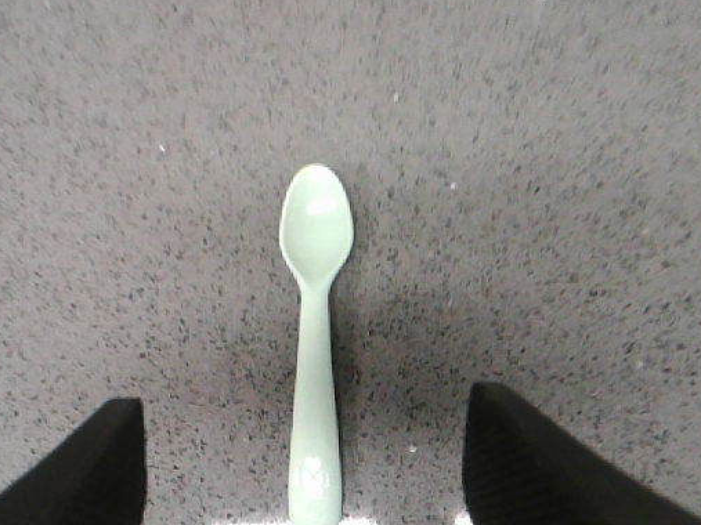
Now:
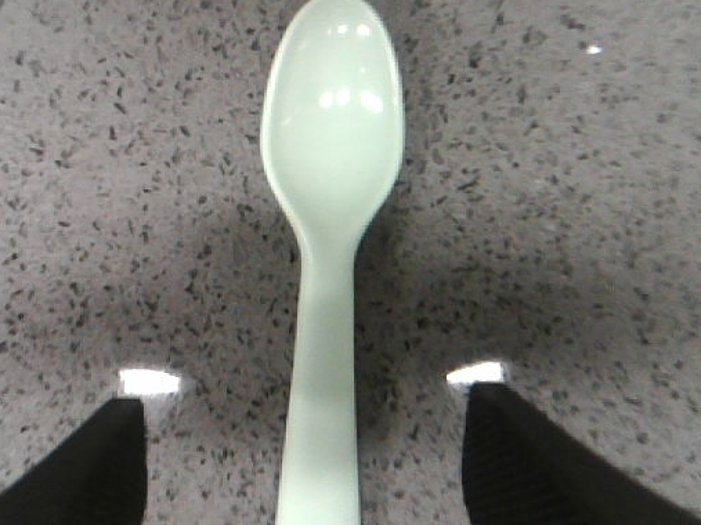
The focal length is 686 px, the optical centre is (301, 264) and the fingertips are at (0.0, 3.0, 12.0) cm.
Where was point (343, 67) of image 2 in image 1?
[319, 196]
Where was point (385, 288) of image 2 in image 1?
[350, 314]
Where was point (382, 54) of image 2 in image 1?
[338, 190]
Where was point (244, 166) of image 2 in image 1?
[272, 254]
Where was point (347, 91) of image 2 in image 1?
[322, 207]
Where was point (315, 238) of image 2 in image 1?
[307, 280]
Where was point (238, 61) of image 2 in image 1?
[269, 201]
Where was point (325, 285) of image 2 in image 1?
[313, 302]
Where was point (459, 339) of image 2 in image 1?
[393, 341]
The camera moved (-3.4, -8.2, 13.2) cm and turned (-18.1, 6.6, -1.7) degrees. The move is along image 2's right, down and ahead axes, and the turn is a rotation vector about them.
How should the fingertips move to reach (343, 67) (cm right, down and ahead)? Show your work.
Match in image 1: (319, 196)
Lens distortion: small
Corrected for the turn = (319, 196) rotated by (18.1, -6.6, 1.7) degrees = (243, -40)
Shift in y = -40 - 67 = -107 px
Pixels from centre = -40 - 264 = -304 px
Depth = (focal length × move down - pixels from centre × move ahead) / shift = (686 × (-8.2) - (-304) × 13.2) / (-107) = (-5625.2 - (-4012.8)) / (-107) = -1612.4 / (-107) = 15.1 cm
Right of the camera = (x - centre x) × depth / focal length = (343 - 301) × 15.1 / 686 = 0.9 cm
Down from the camera = (y - centre y) × depth / focal length = (67 - 264) × 15.1 / 686 = -4.3 cm
From the fingertips = (right, down, depth) - fingertips = (0.9, -4.3, 15.1) - (0.0, 3.0, 12.0) = (0.9, -7.3, 3.1) cm
If I closed now, would that point be between the fingertips? no
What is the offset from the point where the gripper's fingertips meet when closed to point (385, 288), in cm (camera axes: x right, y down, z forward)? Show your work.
Match in image 1: (350, 314)
Lens distortion: small
Corrected for the turn = (350, 314) rotated by (18.1, -6.6, 1.7) degrees = (272, 94)
Shift in y = 94 - 288 = -194 px
Pixels from centre = 94 - 264 = -170 px
Depth = (focal length × move down - pixels from centre × move ahead) / shift = (686 × (-8.2) - (-170) × 13.2) / (-194) = (-5625.2 - (-2244)) / (-194) = -3381.2 / (-194) = 17.4 cm
Right of the camera = (x - centre x) × depth / focal length = (385 - 301) × 17.4 / 686 = 2.1 cm
Down from the camera = (y - centre y) × depth / focal length = (288 - 264) × 17.4 / 686 = 0.6 cm
From the fingertips = (right, down, depth) - fingertips = (2.1, 0.6, 17.4) - (0.0, 3.0, 12.0) = (2.1, -2.4, 5.4) cm
If I closed now, would that point be between the fingertips? no
